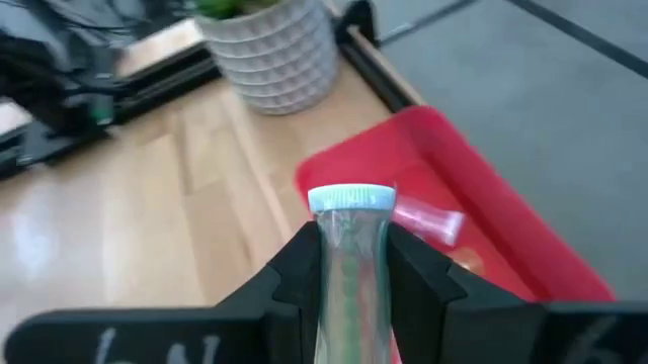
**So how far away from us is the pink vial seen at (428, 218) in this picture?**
251 mm

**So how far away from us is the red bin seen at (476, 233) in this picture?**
253 mm

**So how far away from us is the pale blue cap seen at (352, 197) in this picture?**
92 mm

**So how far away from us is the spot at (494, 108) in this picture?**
1182 mm

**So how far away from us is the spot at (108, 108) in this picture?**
423 mm

